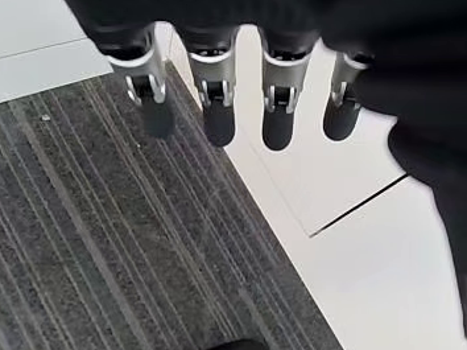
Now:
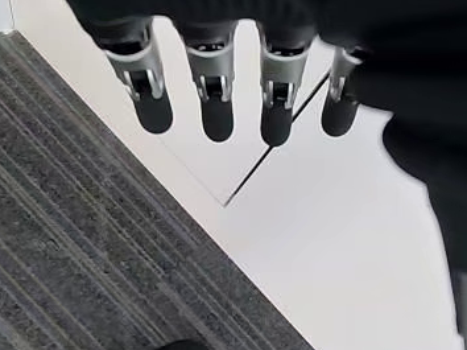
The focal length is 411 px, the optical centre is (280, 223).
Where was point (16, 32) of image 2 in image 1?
[169, 60]
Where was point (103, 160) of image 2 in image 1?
[215, 177]
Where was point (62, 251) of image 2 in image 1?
[171, 246]
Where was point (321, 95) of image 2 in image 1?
hidden
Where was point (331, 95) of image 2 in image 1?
on the gripper
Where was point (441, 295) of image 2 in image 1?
out of view
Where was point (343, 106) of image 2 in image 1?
on the gripper
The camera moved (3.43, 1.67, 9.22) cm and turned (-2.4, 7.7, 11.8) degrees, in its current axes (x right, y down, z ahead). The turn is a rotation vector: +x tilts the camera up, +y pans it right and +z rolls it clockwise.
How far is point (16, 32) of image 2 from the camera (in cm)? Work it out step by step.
Same point in image 1: (169, 60)
Lens distortion: small
Without the rotation = (169, 60) rotated by (2.4, -7.7, -11.8) degrees = (69, 65)
Parallax in x = 69 − 16 = 53 px
Pixels from centre = 69 − 280 = -211 px
Depth = (focal length × move right − pixels from centre × move ahead) ÷ parallax = (411 × 3.43 − (-211) × 9.22) ÷ 53 = (1409.73 − (-1945.42)) ÷ 53 = 3355.15 ÷ 53 = 63.3 cm
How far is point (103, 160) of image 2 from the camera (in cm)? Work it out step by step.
Same point in image 1: (215, 177)
Lens distortion: small
Without the rotation = (215, 177) rotated by (2.4, -7.7, -11.8) degrees = (146, 178)
Parallax in x = 146 − 103 = 43 px
Pixels from centre = 146 − 280 = -134 px
Depth = (focal length × move right − pixels from centre × move ahead) ÷ parallax = (411 × 3.43 − (-134) × 9.22) ÷ 43 = (1409.73 − (-1235.48)) ÷ 43 = 2645.21 ÷ 43 = 61.5 cm
